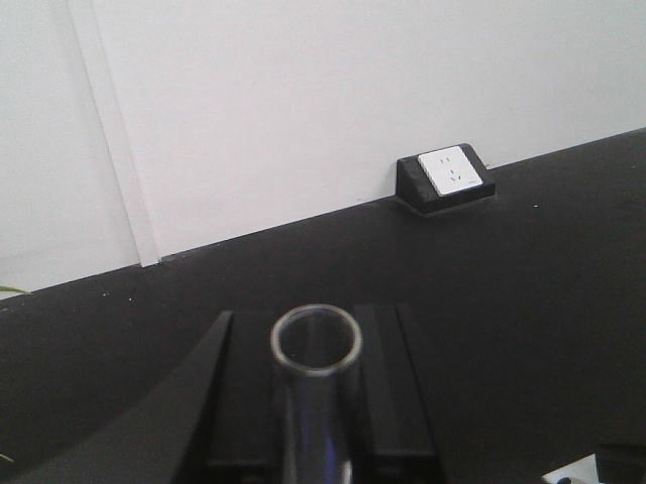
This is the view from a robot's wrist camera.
> The point at (274, 53) and the held tube at pixel (315, 404): which one is nearer to the camera?
The held tube at pixel (315, 404).
> Give the depth of the point at (207, 22) relative to the camera. [metres]
0.643 m.
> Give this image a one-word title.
Grasp
> Need depth of the point at (207, 360) from the camera. [metres]
0.094 m.
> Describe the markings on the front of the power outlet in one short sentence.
Its white face has small dark slots for plugs.
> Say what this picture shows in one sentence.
A gripper holds a blurry tube with a pale round rim above a black surface, with a white wall and a power outlet behind it.
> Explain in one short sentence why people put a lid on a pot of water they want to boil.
The lid traps heat, so the water boils sooner.
> What's the depth of the point at (189, 408) in this frame? [metres]
0.079 m.
